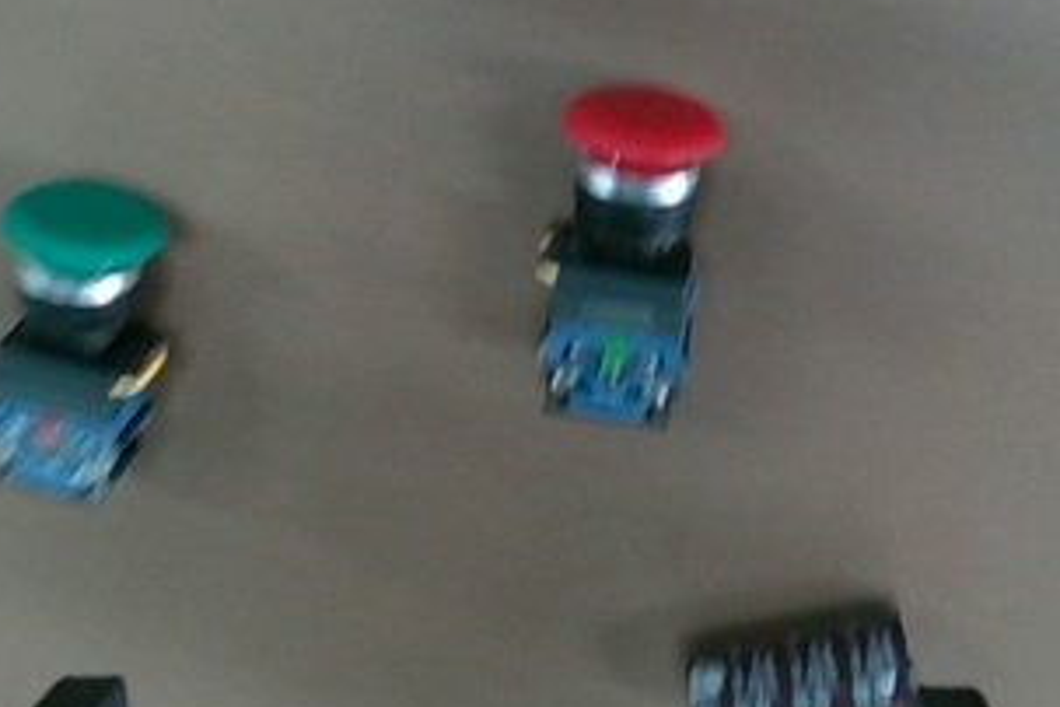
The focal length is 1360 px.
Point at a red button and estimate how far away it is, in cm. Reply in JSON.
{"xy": [634, 127], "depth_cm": 31.5}
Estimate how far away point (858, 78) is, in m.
0.330
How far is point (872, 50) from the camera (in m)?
0.328
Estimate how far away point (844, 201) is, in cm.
34.2
